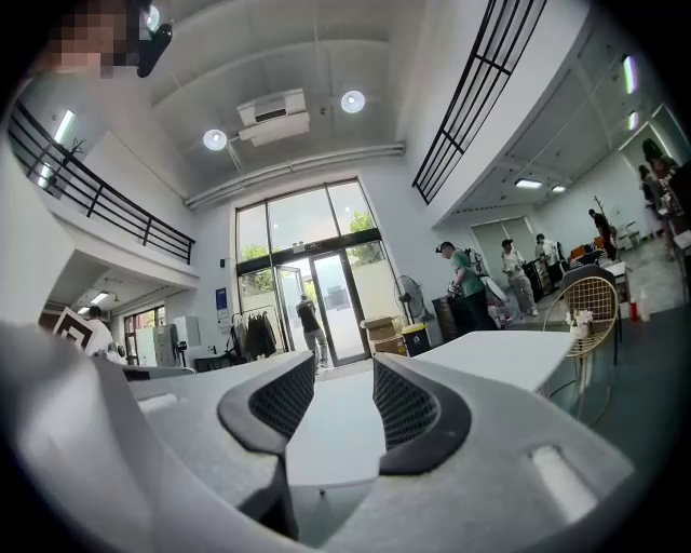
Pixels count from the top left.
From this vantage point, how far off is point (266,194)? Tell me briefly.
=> The depth at point (266,194) is 3.77 m.
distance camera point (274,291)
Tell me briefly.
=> The depth at point (274,291) is 3.29 m.
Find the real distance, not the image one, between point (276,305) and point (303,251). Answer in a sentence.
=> Measured point to point, point (276,305) and point (303,251) are 1.28 m apart.
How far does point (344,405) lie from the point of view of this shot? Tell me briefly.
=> In camera coordinates, point (344,405) has a depth of 0.47 m.
